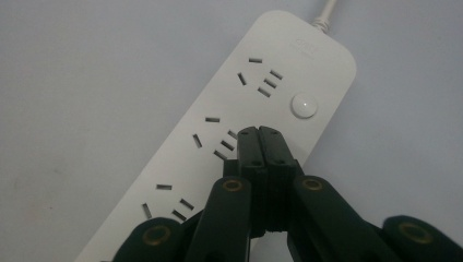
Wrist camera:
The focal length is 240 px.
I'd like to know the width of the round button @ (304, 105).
0.014 meters.

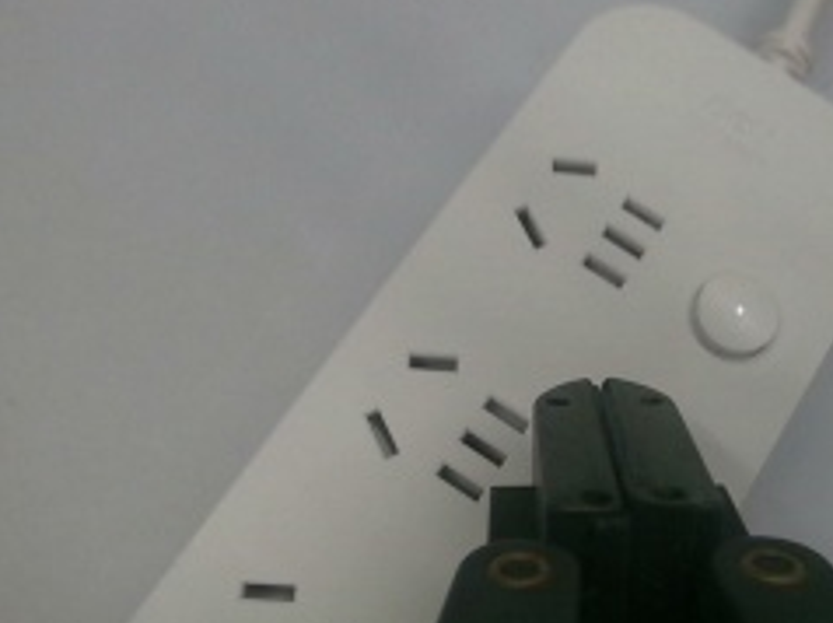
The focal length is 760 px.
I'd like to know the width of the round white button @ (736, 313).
0.014 meters.

